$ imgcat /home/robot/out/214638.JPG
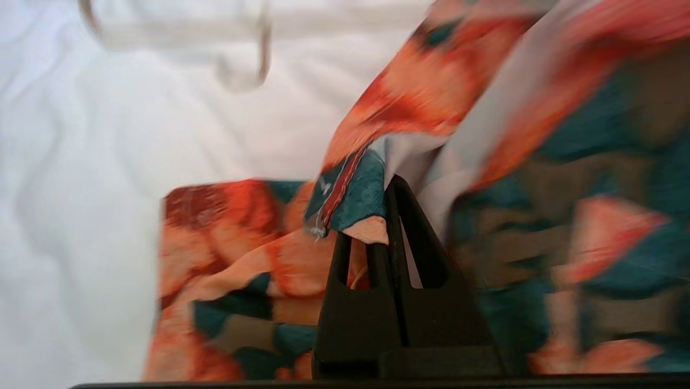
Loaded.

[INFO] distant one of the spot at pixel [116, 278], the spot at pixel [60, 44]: the spot at pixel [60, 44]
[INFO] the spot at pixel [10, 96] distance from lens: 227 mm
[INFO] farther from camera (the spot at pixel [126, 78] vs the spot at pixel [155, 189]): the spot at pixel [126, 78]
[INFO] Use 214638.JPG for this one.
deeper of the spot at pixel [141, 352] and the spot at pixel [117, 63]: the spot at pixel [117, 63]
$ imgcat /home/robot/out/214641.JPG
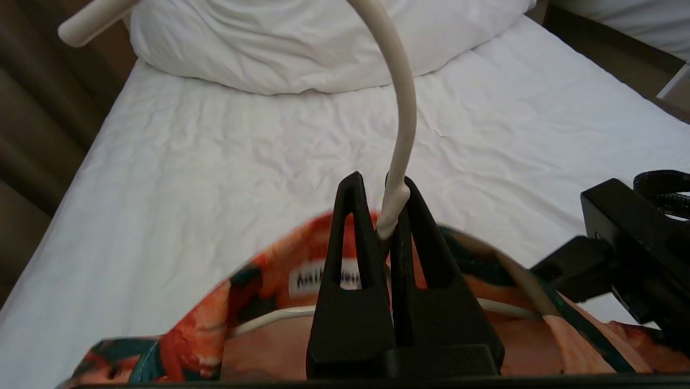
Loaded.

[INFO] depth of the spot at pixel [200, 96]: 890 mm
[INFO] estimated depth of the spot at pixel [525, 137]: 626 mm
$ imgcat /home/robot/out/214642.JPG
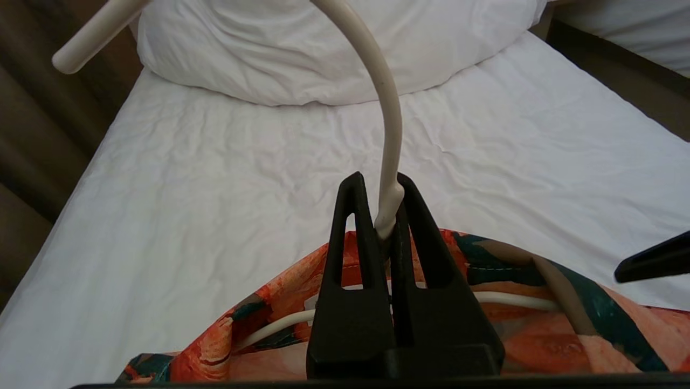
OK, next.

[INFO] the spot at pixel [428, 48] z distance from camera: 780 mm
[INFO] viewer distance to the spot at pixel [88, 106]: 1510 mm
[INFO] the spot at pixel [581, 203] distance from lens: 530 mm
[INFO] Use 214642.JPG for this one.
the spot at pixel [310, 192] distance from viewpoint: 634 mm
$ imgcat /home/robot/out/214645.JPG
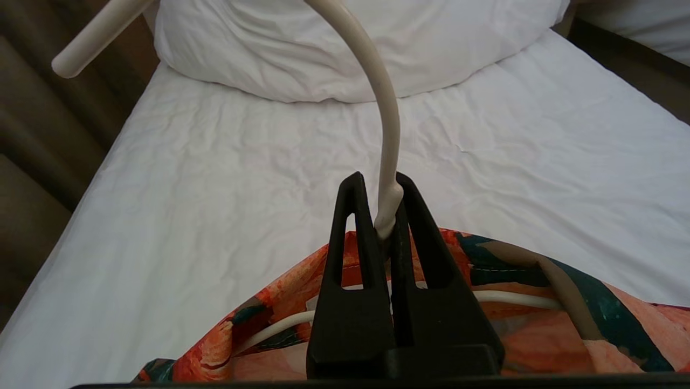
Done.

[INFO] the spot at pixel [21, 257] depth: 961 mm
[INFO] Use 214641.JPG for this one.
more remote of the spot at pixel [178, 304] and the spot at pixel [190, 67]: the spot at pixel [190, 67]
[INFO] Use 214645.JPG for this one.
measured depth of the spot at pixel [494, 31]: 794 mm
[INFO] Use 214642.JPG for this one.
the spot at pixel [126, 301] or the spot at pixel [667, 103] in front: the spot at pixel [126, 301]
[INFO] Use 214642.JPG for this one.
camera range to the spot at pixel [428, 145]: 680 mm
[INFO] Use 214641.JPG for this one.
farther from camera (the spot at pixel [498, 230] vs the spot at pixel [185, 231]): the spot at pixel [185, 231]
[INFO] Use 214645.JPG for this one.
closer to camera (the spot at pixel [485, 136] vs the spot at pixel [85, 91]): the spot at pixel [485, 136]
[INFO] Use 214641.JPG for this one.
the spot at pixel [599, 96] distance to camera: 681 mm
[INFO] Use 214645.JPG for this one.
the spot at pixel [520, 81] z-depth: 788 mm
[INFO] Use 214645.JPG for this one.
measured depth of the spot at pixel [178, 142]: 787 mm
